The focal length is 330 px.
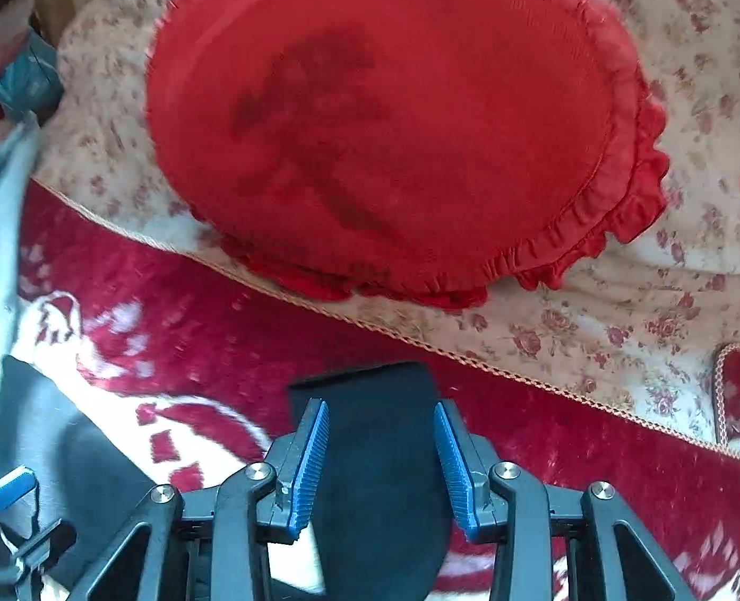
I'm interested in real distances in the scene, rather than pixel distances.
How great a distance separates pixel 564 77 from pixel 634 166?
0.084 metres

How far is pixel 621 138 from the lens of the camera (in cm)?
13.4

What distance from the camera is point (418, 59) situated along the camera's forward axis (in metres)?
0.132

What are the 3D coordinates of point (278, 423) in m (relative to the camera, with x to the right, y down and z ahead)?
(-0.053, 0.070, 0.174)

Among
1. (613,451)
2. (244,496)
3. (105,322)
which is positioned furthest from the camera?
(105,322)

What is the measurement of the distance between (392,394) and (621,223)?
0.204 metres

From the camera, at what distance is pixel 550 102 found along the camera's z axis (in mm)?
129

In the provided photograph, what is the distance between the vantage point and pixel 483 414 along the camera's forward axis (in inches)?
7.03

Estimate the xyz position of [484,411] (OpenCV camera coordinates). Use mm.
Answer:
(68, 65, 180)

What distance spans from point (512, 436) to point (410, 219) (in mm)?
145

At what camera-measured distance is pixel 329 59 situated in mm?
140

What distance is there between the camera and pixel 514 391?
190 mm

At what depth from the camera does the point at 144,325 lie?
0.691 ft

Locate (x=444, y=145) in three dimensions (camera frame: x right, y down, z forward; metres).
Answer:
(0.039, -0.083, 0.158)

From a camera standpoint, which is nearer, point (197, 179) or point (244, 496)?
point (244, 496)

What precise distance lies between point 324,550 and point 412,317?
0.174 metres

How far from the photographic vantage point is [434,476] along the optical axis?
0.150 meters

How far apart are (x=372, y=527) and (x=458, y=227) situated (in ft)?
0.581

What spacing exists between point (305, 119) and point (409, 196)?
0.250 ft

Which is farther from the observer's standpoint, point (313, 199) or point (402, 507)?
point (313, 199)

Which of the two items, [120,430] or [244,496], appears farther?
[120,430]

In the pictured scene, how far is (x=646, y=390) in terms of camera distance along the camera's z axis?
0.205 m

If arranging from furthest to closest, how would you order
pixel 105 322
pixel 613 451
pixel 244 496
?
1. pixel 105 322
2. pixel 613 451
3. pixel 244 496
